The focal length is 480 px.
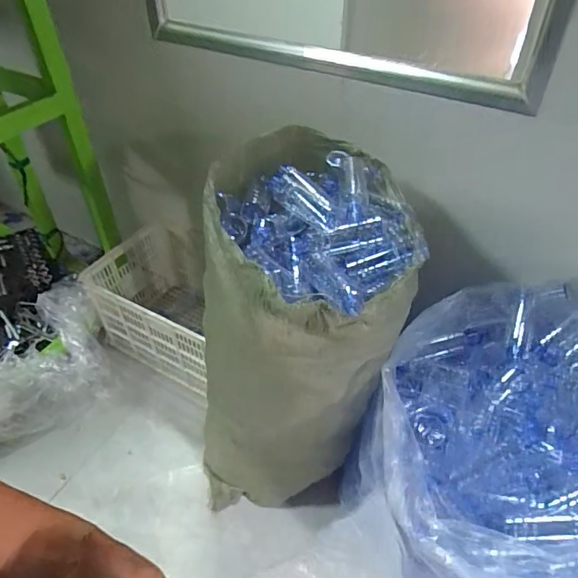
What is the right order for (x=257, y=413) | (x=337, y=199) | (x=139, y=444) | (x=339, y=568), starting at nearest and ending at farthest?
1. (x=339, y=568)
2. (x=337, y=199)
3. (x=257, y=413)
4. (x=139, y=444)

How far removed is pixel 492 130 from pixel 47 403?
1.603 meters

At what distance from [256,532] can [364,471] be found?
0.522 m

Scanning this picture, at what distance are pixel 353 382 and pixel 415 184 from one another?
77.3 centimetres

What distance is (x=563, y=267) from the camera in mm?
1198

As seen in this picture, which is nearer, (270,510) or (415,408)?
(415,408)

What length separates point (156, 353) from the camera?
1.709m

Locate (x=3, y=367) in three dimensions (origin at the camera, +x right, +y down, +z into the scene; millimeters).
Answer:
(-922, 255, 1560)

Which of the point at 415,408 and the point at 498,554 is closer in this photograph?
the point at 498,554

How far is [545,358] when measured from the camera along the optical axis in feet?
3.409

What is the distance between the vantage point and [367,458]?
1.054 meters

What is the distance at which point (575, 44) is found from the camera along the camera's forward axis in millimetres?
851

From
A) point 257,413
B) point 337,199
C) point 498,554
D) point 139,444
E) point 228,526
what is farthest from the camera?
point 139,444

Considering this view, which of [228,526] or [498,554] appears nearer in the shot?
[498,554]

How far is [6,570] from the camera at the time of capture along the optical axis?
0.388m

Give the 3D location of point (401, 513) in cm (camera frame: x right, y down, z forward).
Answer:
(19.5, 38.8, 83.3)

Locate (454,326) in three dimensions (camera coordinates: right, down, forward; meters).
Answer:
(0.390, 0.089, 1.137)

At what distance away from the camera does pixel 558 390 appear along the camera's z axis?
0.936 meters

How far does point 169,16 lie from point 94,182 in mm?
563

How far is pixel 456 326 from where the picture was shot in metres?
1.137

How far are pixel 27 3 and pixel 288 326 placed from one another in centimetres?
107.3

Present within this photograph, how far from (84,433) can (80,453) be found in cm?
7.4

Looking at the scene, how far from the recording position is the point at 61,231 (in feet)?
7.231
